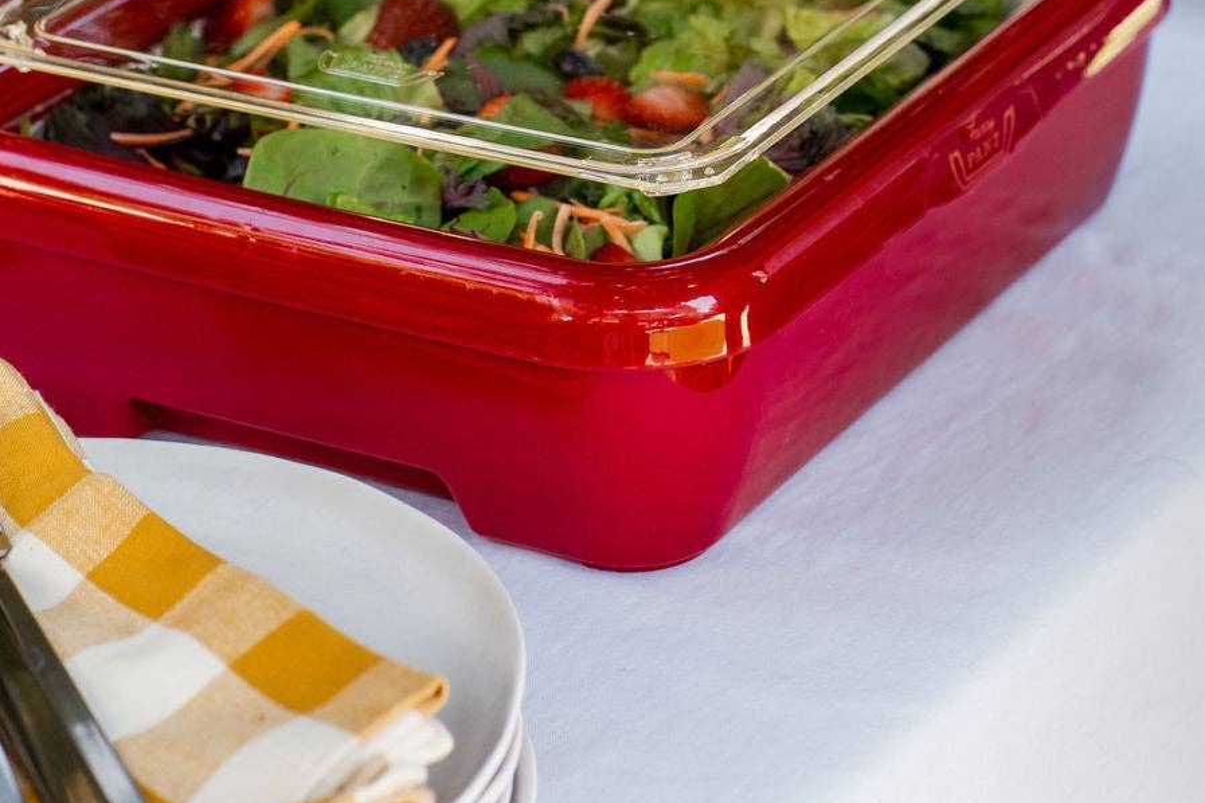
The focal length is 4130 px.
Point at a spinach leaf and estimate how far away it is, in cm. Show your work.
Pixel: (347, 175)
Endpoints: (250, 156), (438, 192)
Apparent size = sqrt((438 - 250)^2 + (192 - 156)^2) = 191 px
Real size ≈ 6.5 cm
Distance = focal length * real size / apparent size = 4130 * 6.5 / 191 = 140.5 cm
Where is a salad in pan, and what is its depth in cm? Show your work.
Pixel: (535, 59)
Endpoints: (40, 125), (1005, 2)
Apparent size = sqrt((1005 - 40)^2 + (125 - 2)^2) = 973 px
Real size ≈ 34.9 cm
Distance = focal length * real size / apparent size = 4130 * 34.9 / 973 = 148.1 cm
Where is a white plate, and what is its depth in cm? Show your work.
Pixel: (353, 583)
Endpoints: (94, 438), (519, 711)
Apparent size = sqrt((519 - 94)^2 + (711 - 438)^2) = 505 px
Real size ≈ 16.1 cm
Distance = focal length * real size / apparent size = 4130 * 16.1 / 505 = 131.7 cm
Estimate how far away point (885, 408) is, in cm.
147.9
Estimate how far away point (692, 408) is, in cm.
136.1
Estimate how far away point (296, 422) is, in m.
1.42
